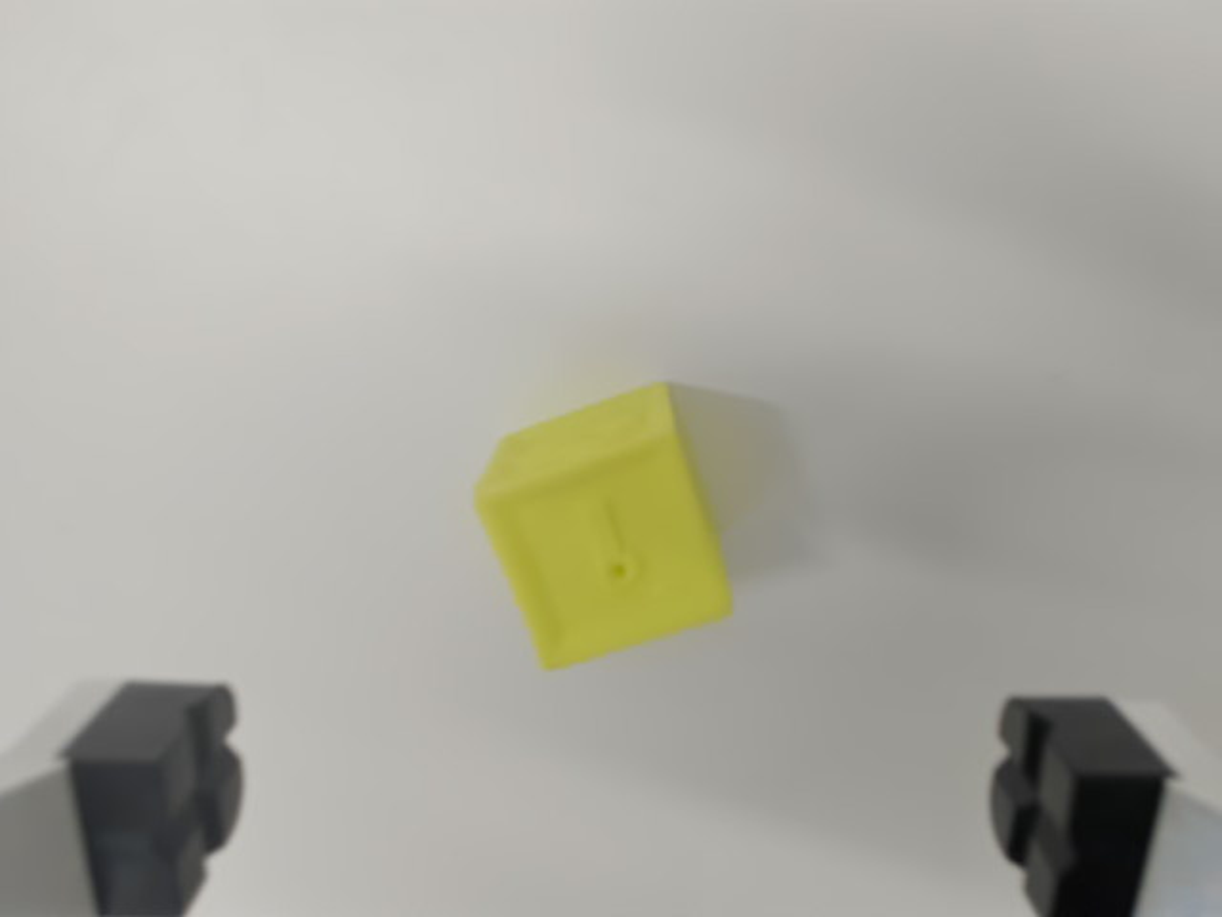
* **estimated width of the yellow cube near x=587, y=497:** 53 mm
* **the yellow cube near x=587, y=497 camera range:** 241 mm
